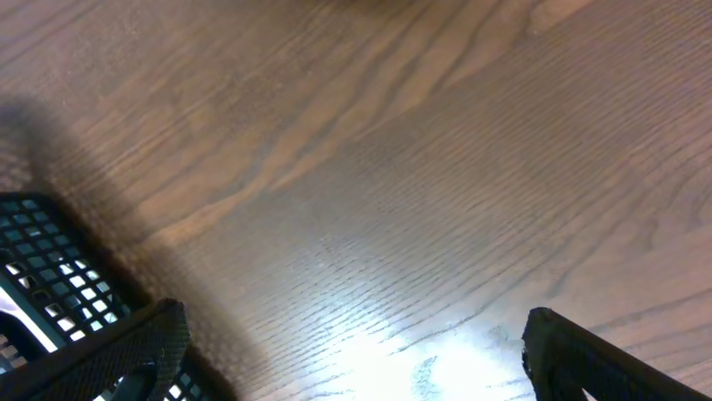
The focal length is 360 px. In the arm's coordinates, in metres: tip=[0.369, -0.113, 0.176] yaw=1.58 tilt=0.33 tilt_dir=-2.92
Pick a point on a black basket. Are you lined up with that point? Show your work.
Black basket: at (56, 291)
Where the gripper would land: (371, 220)
Offset right in the image ≈ -0.216 m
Offset up in the image ≈ -0.046 m
Image right, in the arm's axes = (cos(yaw), sin(yaw)) = (cos(1.58), sin(1.58)) = (-0.009, 1.000)
Image up, in the arm's axes = (-sin(yaw), cos(yaw)) = (-1.000, -0.009)
Move = offset right · image right + offset up · image up = -0.216 · (-0.009, 1.000) + (-0.046) · (-1.000, -0.009) = (0.048, -0.216) m
Goal = tip + move = (0.369, -0.113) + (0.048, -0.216) = (0.417, -0.329) m
Distance to move = √(0.048² + (-0.216)²) = 0.221 m
Lined up (within 0.02 m)? 0.221 ≥ 0.02, so no
